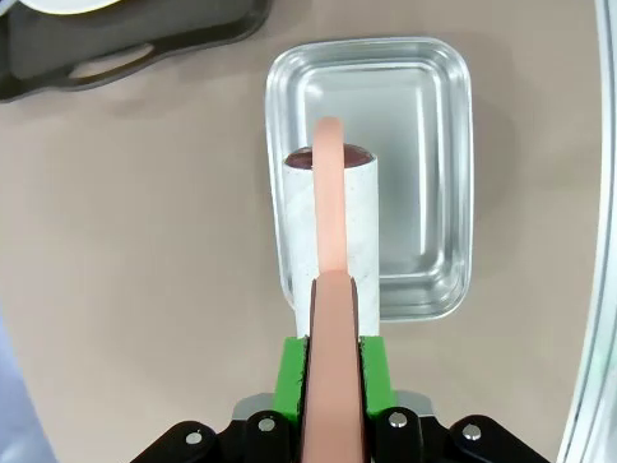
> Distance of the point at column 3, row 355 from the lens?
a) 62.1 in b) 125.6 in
a) 62.1 in
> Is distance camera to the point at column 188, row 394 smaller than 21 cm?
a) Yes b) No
b) No
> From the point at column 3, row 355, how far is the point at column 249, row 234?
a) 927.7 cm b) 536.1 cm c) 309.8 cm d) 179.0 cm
d) 179.0 cm
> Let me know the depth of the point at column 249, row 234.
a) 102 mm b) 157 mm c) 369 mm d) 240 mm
c) 369 mm
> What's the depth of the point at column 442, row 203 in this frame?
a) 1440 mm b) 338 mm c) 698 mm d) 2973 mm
b) 338 mm
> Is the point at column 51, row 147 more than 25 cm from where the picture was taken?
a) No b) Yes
b) Yes
